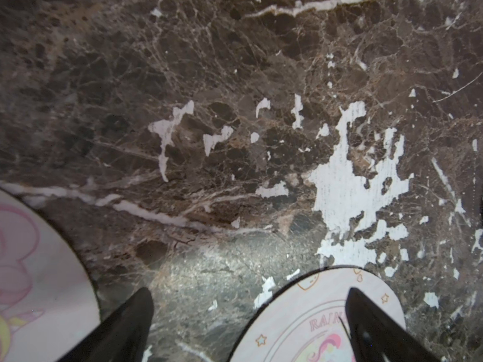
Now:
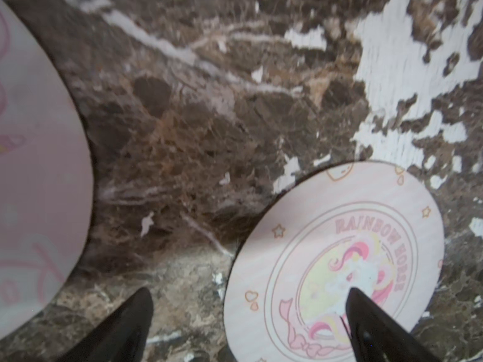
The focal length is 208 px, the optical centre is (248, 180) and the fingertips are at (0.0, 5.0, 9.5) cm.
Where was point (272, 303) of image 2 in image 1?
out of view
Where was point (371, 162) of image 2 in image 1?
[333, 269]
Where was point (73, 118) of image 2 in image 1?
[85, 284]
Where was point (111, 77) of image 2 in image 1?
[119, 247]
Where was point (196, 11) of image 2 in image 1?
[186, 189]
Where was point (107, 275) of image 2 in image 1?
out of view
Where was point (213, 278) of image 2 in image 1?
out of view
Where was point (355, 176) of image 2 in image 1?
[321, 283]
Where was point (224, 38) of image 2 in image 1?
[208, 202]
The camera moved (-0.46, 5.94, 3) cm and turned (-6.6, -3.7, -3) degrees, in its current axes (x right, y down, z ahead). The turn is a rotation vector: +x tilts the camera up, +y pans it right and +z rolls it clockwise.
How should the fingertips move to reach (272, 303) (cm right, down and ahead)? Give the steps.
Same point in image 1: out of view, so can't triangulate
Depth by eye ≈ 14.1 cm
Right of the camera ≈ 1.6 cm
Down from the camera ≈ 7.8 cm
From the fingertips = (right, down, depth) - fingertips = (1.6, 7.8, 14.1) - (0.0, 5.0, 9.5) = (1.6, 2.8, 4.6) cm
Would closing now pinch that exact spot? no
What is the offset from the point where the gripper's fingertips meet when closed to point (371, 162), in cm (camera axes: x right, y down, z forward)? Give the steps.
Same point in image 1: (333, 269)
Lens distortion: small, but non-square pixels can throw off triangulation
Depth by eye ≈ 13.4 cm
Right of the camera = (x - centre x) × depth / focal length = (371 - 248) × 13.4 / 208 = 7.9 cm
Down from the camera = (y - centre y) × depth / focal length = (162 - 180) × 13.4 / 208 = -1.2 cm
From the fingertips = (right, down, depth) - fingertips = (7.9, -1.2, 13.4) - (0.0, 5.0, 9.5) = (7.9, -6.2, 3.9) cm
Would closing now pinch that exact spot? no
